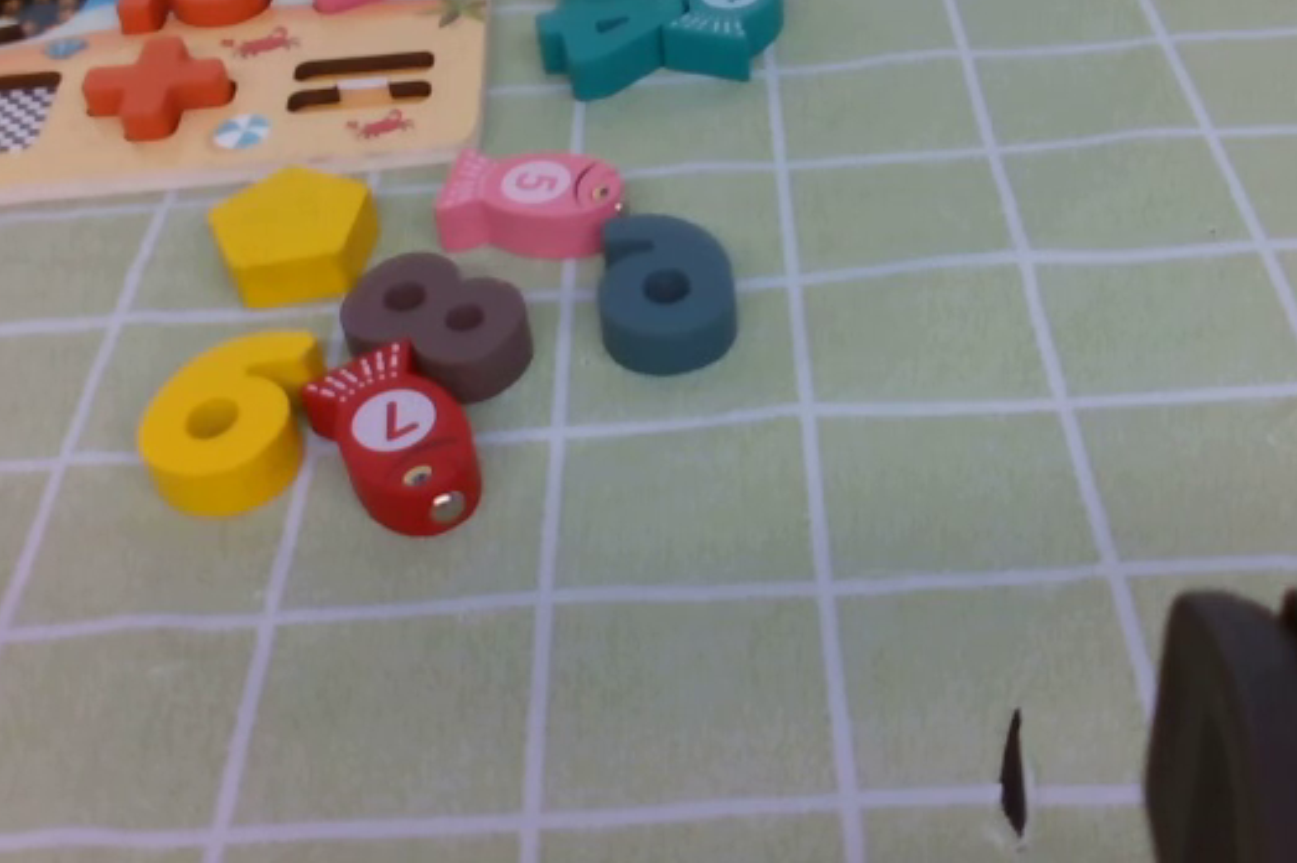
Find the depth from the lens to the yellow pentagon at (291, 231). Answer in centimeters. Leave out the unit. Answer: 31.6
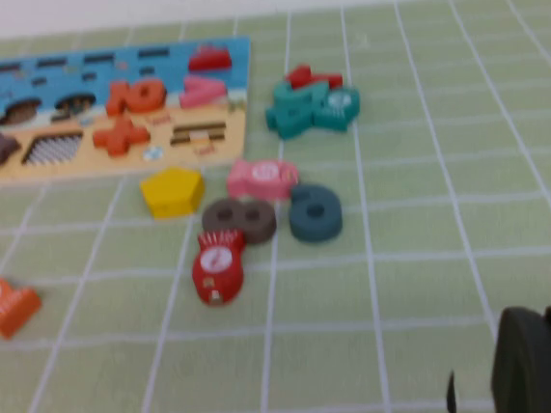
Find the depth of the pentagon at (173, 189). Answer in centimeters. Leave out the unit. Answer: 32.4
